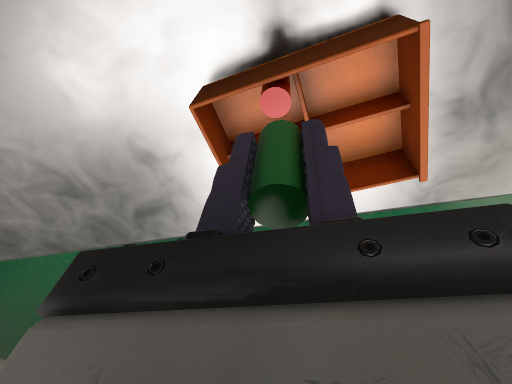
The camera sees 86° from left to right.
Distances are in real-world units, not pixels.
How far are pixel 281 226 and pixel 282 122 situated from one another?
0.186ft

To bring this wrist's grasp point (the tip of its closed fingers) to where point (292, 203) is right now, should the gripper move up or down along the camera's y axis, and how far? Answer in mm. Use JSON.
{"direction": "down", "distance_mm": 31}

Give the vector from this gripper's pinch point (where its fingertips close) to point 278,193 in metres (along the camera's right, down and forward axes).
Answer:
(-0.005, 0.027, -0.044)

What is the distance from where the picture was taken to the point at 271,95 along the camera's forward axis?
213mm

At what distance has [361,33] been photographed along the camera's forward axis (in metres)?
0.21

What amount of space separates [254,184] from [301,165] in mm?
23

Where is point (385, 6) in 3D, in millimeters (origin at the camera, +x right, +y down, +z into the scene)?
(104, -149, 221)

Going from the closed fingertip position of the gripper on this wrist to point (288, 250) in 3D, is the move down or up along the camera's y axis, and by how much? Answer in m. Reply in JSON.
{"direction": "down", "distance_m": 0.040}

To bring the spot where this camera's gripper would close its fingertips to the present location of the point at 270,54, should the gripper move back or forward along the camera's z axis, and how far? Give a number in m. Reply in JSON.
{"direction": "forward", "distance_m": 0.099}

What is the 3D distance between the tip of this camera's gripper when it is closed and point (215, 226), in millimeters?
73

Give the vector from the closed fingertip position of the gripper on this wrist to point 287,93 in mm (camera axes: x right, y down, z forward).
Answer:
(11, -49, 61)

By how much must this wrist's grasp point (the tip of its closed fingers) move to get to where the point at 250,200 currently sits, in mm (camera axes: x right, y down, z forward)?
(-16, 30, -40)

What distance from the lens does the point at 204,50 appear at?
251 mm

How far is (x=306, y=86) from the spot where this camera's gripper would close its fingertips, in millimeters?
136

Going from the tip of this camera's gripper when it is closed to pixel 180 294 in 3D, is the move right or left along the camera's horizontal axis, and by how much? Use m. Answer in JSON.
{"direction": "left", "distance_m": 0.030}

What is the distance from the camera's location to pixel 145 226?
405 millimetres

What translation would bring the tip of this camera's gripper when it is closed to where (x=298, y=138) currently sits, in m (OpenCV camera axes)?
(0.007, 0.001, -0.014)

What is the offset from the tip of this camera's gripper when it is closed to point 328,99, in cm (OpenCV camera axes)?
(5.7, -6.2, 11.6)

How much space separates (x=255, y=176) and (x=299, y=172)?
18 millimetres

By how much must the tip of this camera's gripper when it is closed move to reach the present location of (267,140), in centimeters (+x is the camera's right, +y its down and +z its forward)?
(-0.8, 0.2, -1.7)
